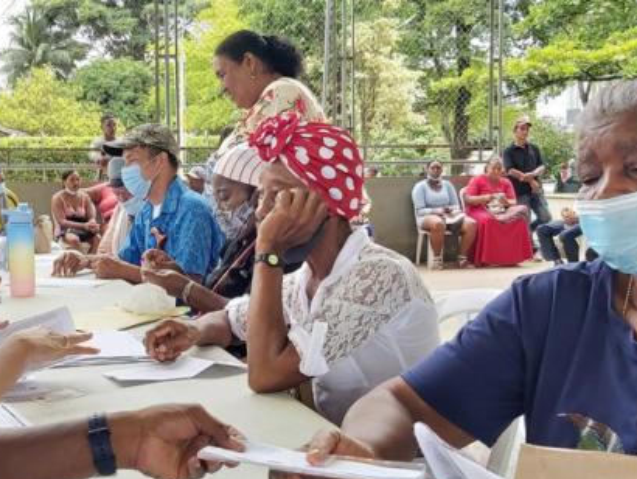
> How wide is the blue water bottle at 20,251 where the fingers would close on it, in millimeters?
61 mm
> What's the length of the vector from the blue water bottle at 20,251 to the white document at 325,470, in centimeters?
184.6 cm
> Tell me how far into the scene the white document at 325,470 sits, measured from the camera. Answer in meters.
1.304 m
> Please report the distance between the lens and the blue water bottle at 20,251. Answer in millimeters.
3055 mm
